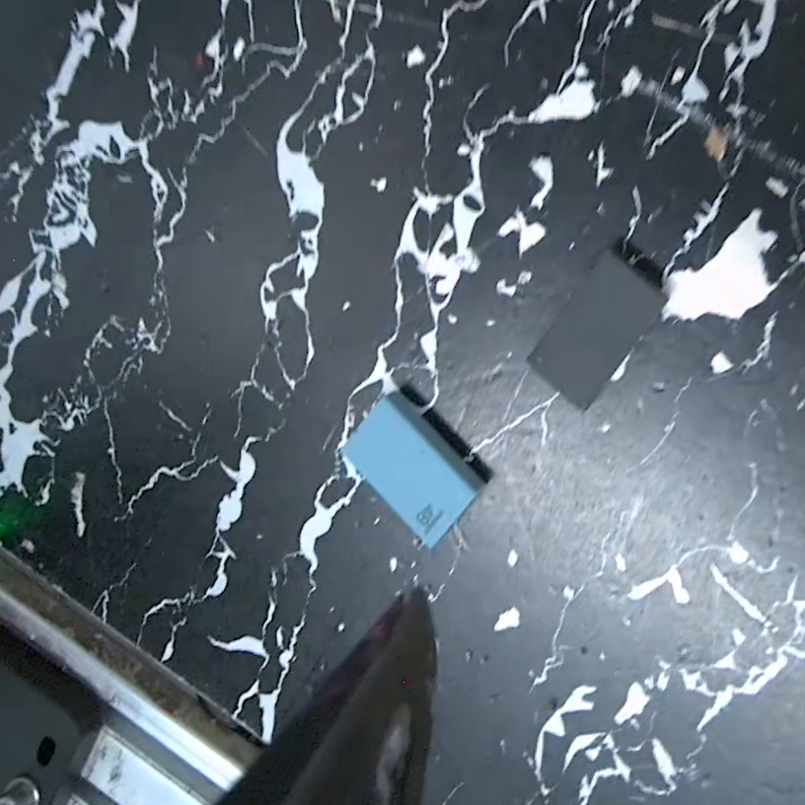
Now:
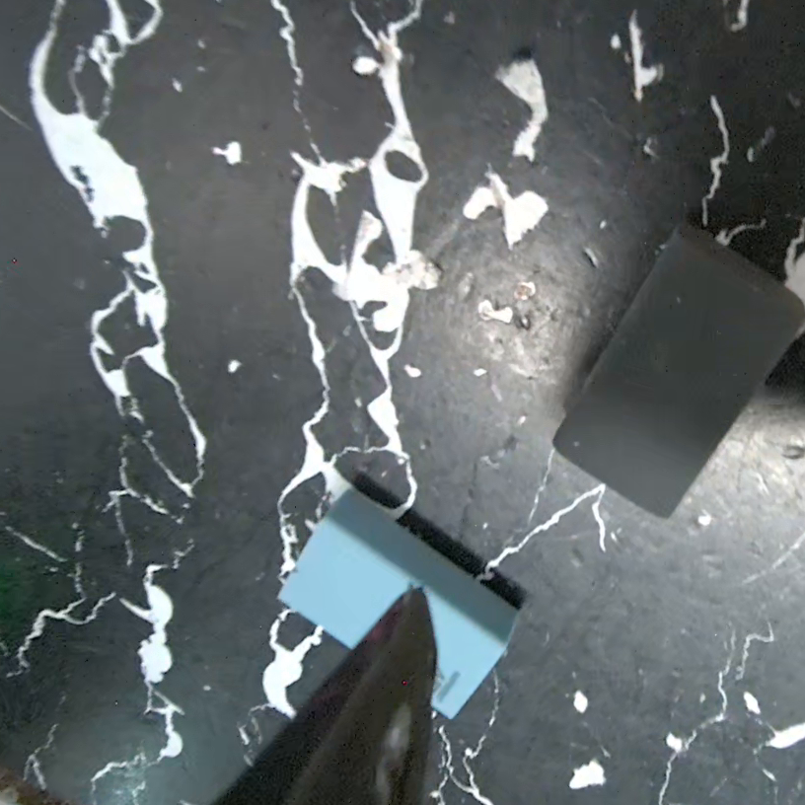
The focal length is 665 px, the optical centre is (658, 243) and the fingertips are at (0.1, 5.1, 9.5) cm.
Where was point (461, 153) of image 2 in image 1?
[504, 200]
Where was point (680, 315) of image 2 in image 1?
[604, 293]
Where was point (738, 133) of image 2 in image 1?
[644, 207]
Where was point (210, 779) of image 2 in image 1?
[239, 616]
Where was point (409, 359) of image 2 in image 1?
[452, 311]
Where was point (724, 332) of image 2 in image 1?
[625, 305]
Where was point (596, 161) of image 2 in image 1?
[573, 213]
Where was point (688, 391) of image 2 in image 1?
[603, 336]
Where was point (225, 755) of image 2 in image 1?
[255, 594]
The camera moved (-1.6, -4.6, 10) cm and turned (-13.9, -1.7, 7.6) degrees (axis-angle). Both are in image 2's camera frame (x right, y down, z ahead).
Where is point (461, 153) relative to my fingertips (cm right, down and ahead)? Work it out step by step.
Match in image 1: (504, 200)
Lens distortion: small
Without the rotation = (504, 200) rotated by (13.9, 1.7, -7.6) degrees = (503, 54)
Disparity in y = 54 - 153 = -99 px
Pixels from centre = 54 - 243 = -189 px
Depth = (focal length * move down - pixels from centre * move ahead) / disparity = (665 * (-4.6) - (-189) * 10) / (-99) = (-3059 - (-1890)) / (-99) = -1169 / (-99) = 11.8 cm
Right of the camera = (x - centre x) * depth / focal length = (461 - 658) * 11.8 / 665 = -3.5 cm
Down from the camera = (y - centre y) * depth / focal length = (153 - 243) * 11.8 / 665 = -1.6 cm
From the fingertips = (right, down, depth) - fingertips = (-3.5, -1.6, 11.8) - (0.1, 5.1, 9.5) = (-3.6, -6.7, 2.3) cm
Would the fingertips close on that exact spot? no
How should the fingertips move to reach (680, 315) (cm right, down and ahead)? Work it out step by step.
Match in image 1: (604, 293)
Lens distortion: small
Without the rotation = (604, 293) rotated by (13.9, 1.7, -7.6) degrees = (620, 137)
Disparity in y = 137 - 315 = -178 px
Pixels from centre = 137 - 243 = -106 px
Depth = (focal length * move down - pixels from centre * move ahead) / disparity = (665 * (-4.6) - (-106) * 10) / (-178) = (-3059 - (-1060)) / (-178) = -1999 / (-178) = 11.2 cm
Right of the camera = (x - centre x) * depth / focal length = (680 - 658) * 11.2 / 665 = 0.4 cm
Down from the camera = (y - centre y) * depth / focal length = (315 - 243) * 11.2 / 665 = 1.2 cm
From the fingertips = (right, down, depth) - fingertips = (0.4, 1.2, 11.2) - (0.1, 5.1, 9.5) = (0.3, -3.9, 1.7) cm
Would the fingertips close on that exact spot? no
